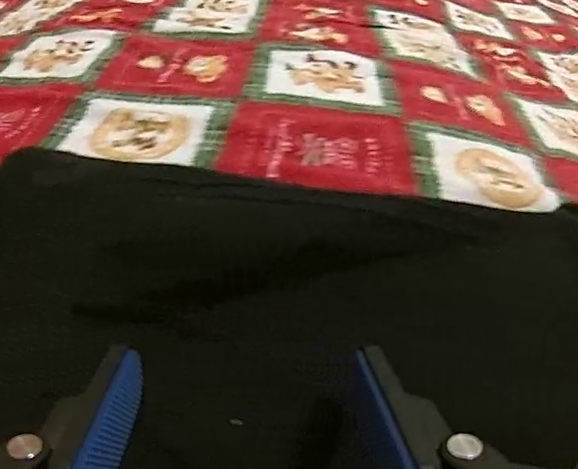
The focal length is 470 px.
which is nearer, the point at 334,38 or the point at 388,351
The point at 388,351
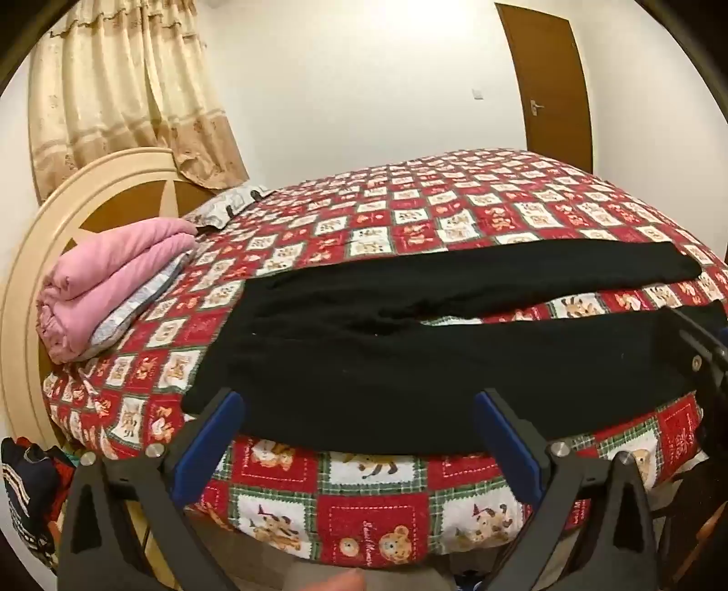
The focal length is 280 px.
which is nearer, the point at 360,171 or the point at 242,184
The point at 360,171
